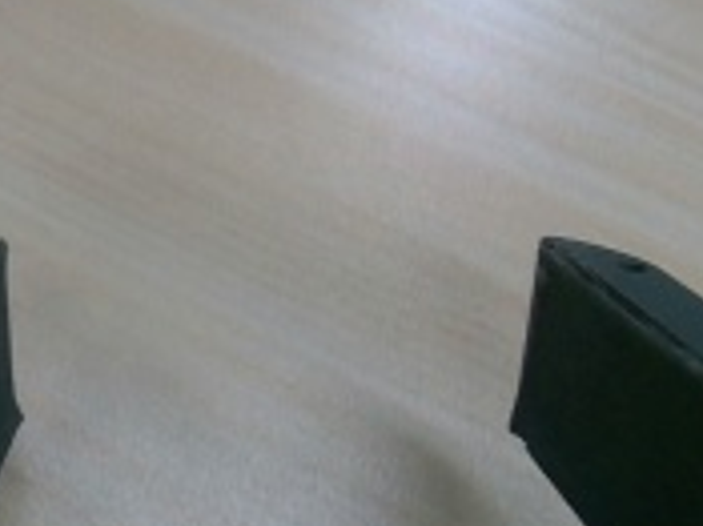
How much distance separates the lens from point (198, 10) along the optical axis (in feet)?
0.551

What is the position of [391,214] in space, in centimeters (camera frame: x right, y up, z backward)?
(0.6, 0.8, -15.3)

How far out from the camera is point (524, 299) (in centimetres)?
14.9

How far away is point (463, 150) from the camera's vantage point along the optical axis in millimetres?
165

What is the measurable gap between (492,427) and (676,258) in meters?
0.051

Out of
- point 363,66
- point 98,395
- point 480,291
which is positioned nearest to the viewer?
point 98,395

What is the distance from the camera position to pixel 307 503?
0.122m

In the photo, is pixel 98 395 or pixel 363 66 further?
pixel 363 66

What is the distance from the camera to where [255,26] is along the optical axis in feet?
0.557

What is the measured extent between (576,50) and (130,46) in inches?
3.57

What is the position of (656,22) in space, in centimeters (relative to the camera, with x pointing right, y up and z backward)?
(6.4, 5.2, -19.9)

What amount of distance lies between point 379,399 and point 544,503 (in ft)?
0.087

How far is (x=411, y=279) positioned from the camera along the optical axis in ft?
0.480

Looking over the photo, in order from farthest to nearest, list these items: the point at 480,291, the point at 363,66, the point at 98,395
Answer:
the point at 363,66
the point at 480,291
the point at 98,395

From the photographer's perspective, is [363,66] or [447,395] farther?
[363,66]

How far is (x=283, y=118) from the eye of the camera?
0.522 ft

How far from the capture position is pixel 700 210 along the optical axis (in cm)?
17.0

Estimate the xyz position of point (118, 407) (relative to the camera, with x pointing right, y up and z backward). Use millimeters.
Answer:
(-33, -21, -122)

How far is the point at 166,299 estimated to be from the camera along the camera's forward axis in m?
0.133

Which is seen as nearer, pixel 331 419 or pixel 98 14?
pixel 331 419

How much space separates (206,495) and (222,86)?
0.076 metres

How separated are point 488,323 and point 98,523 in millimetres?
68
